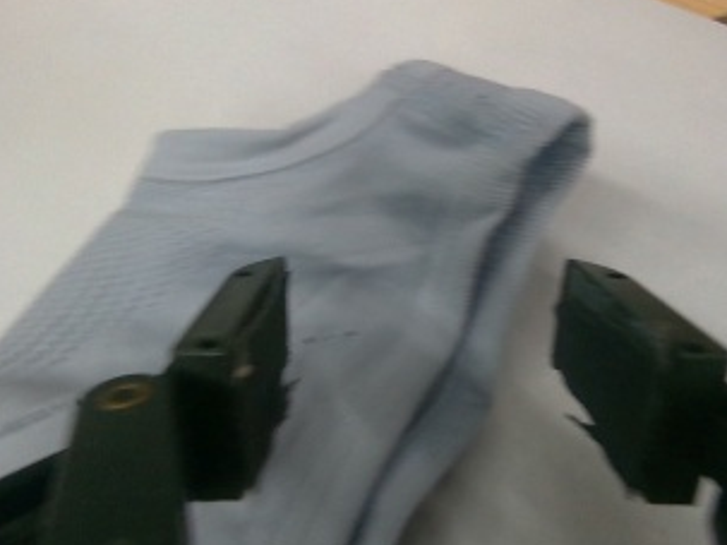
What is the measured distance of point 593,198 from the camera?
157 millimetres

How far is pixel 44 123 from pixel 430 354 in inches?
6.96

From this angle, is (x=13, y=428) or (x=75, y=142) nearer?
(x=13, y=428)

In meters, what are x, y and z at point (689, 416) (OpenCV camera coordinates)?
(0.043, 0.019, 0.068)

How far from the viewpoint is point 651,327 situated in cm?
7.1

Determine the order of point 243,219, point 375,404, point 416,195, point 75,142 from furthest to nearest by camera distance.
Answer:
point 75,142 > point 243,219 > point 416,195 > point 375,404

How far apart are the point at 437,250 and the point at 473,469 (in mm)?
57

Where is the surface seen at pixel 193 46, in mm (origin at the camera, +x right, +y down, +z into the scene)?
(-67, -89, 206)

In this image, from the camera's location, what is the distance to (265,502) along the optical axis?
0.108 m

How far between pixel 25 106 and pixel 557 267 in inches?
8.21

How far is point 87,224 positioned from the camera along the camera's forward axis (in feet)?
0.590

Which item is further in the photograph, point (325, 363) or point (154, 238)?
point (154, 238)

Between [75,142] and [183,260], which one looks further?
[75,142]

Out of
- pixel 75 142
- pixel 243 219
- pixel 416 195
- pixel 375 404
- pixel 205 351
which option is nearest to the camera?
pixel 205 351

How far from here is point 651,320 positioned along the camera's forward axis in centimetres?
7.3

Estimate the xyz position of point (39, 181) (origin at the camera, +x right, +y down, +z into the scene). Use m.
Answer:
(-0.118, -0.033, 0.191)

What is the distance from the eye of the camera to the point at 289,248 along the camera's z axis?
14.9cm

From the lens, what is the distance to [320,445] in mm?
115

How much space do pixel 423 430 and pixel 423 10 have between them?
0.155 meters

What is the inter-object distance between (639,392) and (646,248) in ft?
0.303

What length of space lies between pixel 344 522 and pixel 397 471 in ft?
0.057

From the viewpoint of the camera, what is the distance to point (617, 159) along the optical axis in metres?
0.161

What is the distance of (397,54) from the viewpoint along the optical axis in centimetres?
18.9
